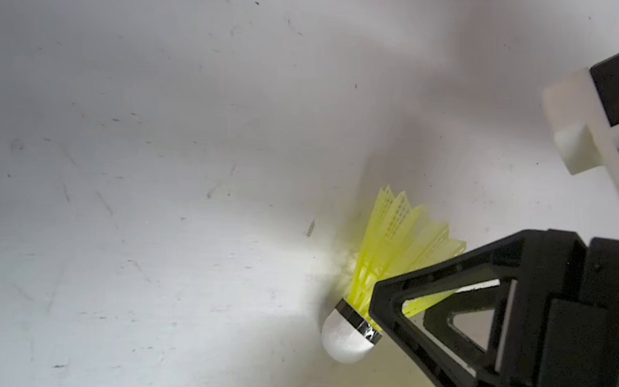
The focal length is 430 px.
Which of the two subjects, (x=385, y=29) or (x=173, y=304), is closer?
(x=173, y=304)

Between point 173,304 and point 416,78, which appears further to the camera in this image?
point 416,78

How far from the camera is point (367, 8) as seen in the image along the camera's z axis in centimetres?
23.9

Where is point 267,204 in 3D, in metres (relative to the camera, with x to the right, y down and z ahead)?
(-0.017, 0.005, 0.205)

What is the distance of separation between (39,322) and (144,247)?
0.04 meters

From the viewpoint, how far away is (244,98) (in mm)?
203

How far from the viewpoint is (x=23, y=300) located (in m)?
0.16

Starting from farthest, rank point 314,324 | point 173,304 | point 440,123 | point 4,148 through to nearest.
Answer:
point 440,123 > point 314,324 > point 173,304 > point 4,148

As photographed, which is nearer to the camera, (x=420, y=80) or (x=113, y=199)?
(x=113, y=199)

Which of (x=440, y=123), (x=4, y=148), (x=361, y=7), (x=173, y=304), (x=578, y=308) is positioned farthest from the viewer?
(x=440, y=123)

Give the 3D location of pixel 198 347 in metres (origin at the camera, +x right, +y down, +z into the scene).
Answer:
(-0.045, 0.061, 0.187)

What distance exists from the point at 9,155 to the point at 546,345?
18.1 cm

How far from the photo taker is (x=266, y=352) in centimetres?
20.1

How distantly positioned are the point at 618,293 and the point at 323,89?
0.16 m

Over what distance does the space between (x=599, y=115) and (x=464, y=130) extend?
13.2 cm

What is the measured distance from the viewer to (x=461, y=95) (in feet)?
0.89

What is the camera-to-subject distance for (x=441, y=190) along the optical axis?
0.26 m

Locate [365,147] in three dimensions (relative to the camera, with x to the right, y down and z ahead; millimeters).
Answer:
(32, -23, 234)

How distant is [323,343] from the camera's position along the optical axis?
214 mm

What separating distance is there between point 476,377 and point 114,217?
0.14 metres

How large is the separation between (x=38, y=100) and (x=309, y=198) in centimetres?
10.8

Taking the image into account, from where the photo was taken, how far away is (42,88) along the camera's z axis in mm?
170

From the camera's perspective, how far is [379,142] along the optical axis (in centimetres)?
23.8
